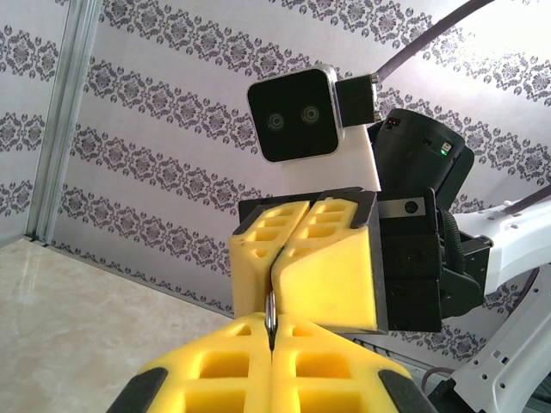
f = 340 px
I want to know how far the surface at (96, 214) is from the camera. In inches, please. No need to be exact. I'd say 29 in.
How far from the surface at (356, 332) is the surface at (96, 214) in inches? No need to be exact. It's about 29 in.
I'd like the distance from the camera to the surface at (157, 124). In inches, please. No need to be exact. About 27 in from the camera.
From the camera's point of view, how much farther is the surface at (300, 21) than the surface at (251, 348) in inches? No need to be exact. 21 in more distance.
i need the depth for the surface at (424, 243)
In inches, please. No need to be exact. Maybe 6 in.
